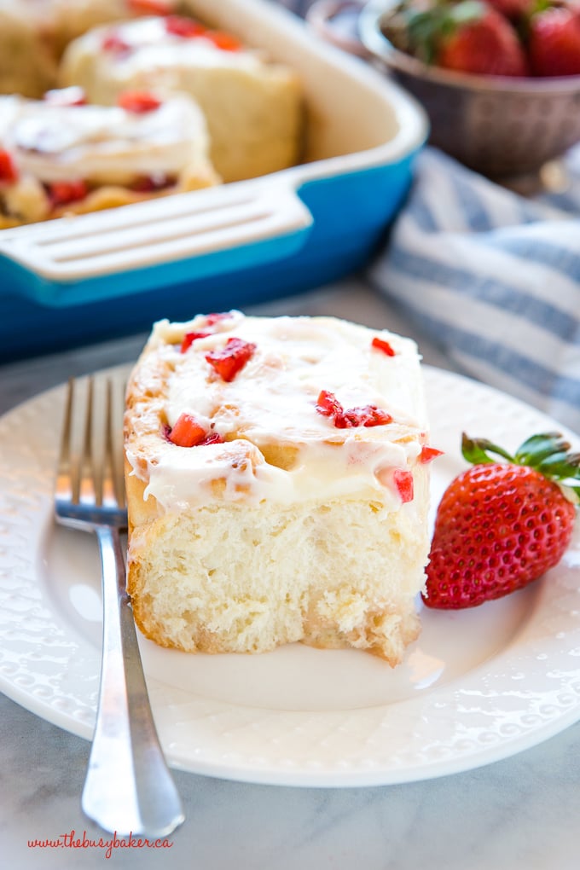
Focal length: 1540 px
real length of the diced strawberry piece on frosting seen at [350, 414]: 22 mm
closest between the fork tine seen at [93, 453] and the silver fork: the silver fork
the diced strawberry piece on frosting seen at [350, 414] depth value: 441 mm
